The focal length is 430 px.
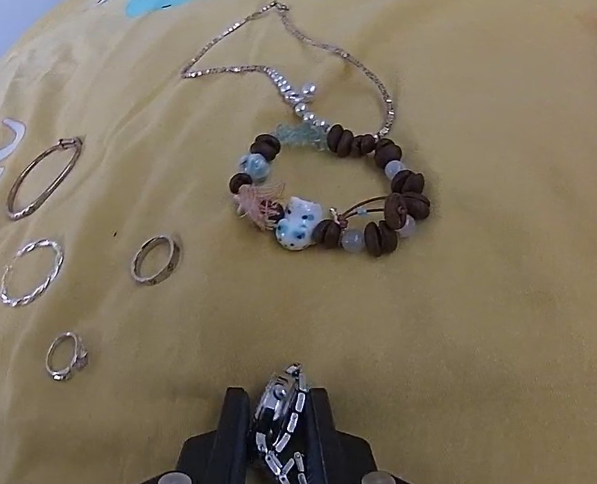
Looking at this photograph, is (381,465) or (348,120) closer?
(381,465)

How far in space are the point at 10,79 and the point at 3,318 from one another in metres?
0.408

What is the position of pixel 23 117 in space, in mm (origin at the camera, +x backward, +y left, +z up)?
(-308, 237, 117)

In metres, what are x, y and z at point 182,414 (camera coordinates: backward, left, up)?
(-0.115, 0.034, -0.050)

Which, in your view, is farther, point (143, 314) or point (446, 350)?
point (143, 314)

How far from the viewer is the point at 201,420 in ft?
0.369

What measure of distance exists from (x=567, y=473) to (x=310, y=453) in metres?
0.064

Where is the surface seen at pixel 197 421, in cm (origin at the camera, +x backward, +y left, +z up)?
(-11.2, 2.9, -5.1)

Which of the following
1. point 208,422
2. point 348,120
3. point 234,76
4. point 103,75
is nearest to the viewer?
point 208,422

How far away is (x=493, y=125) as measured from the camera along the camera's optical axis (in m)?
0.148

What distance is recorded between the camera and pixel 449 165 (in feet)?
0.466

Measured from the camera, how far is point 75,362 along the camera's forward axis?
13.7cm

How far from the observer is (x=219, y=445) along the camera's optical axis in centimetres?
8.5

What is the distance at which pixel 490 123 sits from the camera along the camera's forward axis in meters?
0.149

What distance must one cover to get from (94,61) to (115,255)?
0.844ft

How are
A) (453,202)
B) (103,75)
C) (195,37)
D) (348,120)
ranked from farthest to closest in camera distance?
(103,75) → (195,37) → (348,120) → (453,202)

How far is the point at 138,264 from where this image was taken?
0.516 feet

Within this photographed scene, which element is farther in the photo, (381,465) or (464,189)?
(464,189)

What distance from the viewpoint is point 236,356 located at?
0.400ft

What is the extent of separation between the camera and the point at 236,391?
0.108 m

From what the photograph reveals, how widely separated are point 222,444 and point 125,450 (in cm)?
4.8

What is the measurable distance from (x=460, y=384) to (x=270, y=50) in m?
0.199

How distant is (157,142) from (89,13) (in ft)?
1.464
